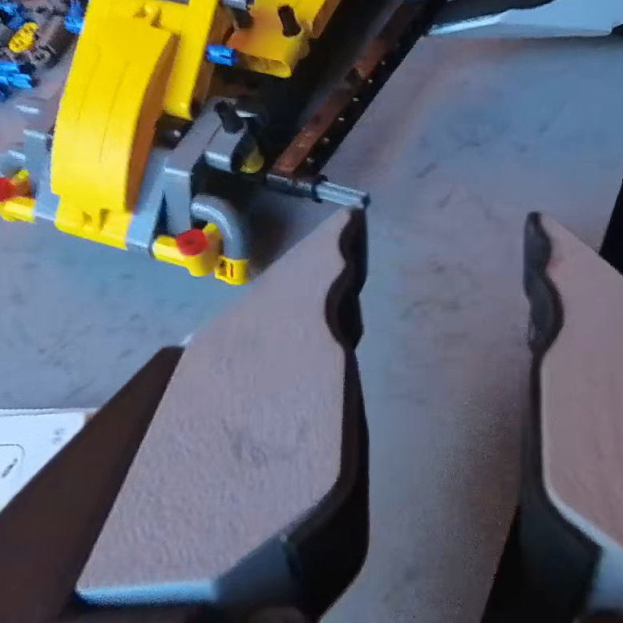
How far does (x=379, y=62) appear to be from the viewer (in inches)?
7.30

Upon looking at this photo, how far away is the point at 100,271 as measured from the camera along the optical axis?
215 millimetres

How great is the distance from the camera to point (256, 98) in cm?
20.1

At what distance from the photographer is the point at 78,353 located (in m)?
0.20

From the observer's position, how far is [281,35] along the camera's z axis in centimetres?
20.0

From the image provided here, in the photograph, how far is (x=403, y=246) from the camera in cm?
19.2

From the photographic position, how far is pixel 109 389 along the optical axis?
0.20 meters

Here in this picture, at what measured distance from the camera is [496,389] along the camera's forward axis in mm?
165

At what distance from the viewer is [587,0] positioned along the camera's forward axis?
184mm
